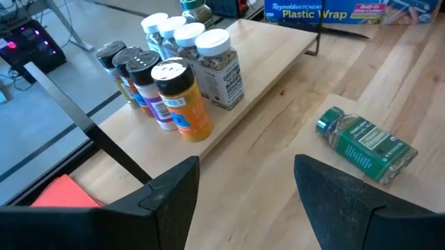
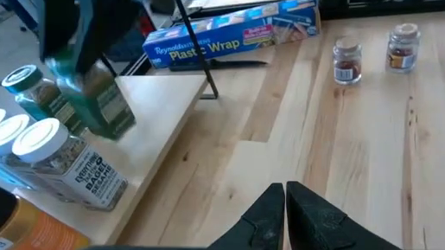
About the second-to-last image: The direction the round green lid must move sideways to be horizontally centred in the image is left.
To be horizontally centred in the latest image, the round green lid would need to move right.
